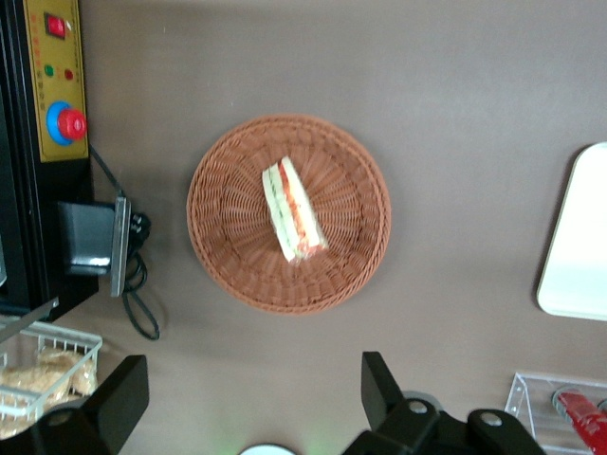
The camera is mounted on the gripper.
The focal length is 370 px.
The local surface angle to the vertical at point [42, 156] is 4°.
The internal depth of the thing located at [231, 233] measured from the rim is 5 cm.
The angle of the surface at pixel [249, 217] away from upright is 84°.
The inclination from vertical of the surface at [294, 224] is 51°.
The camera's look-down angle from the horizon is 75°.
